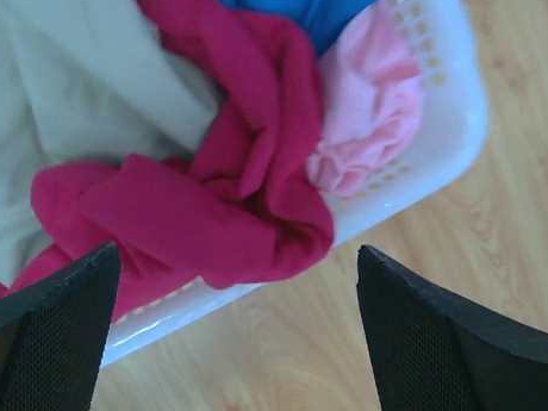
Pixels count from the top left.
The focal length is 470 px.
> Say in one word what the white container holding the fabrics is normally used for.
Storage
> depth from camera for the white lattice basket located at 453,114
27.1 cm
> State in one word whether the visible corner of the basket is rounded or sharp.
Rounded
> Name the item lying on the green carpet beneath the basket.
Nothing; the floor is light wood, not green carpet.
> Pixel 197,151: more than 40 cm from the lens or not? Reply YES or NO.
NO
